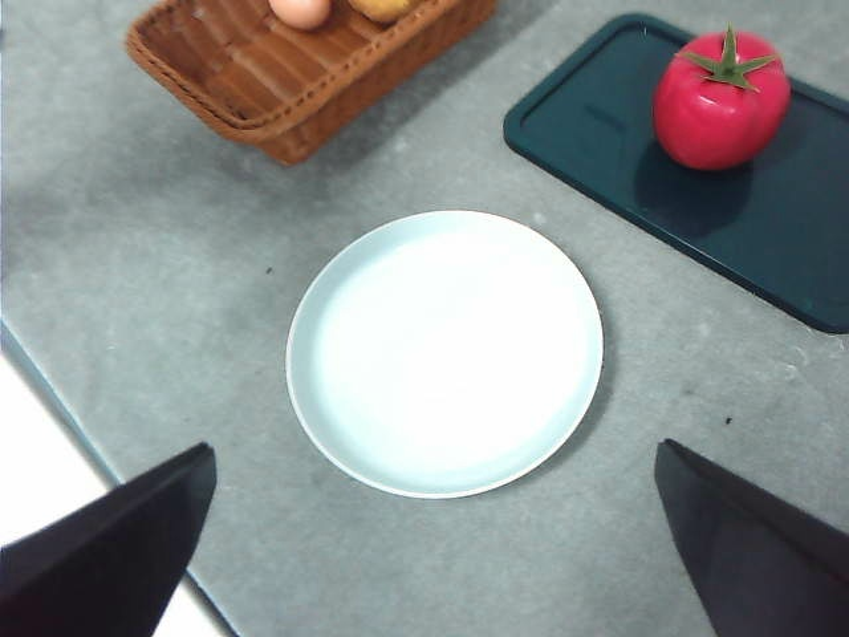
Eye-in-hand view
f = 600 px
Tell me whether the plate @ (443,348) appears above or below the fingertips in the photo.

Above.

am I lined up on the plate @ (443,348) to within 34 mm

No.

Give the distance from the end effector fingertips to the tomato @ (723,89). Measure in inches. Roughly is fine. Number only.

13

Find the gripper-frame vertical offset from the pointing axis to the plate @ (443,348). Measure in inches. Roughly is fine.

3 down

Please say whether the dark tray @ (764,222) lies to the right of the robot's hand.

Yes.

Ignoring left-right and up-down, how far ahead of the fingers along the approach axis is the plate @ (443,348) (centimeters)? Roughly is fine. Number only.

23

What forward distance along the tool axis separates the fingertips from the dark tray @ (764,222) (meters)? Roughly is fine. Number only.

0.26

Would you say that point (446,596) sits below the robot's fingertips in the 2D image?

Yes.

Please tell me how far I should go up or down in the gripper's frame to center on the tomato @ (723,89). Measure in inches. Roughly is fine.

3 up

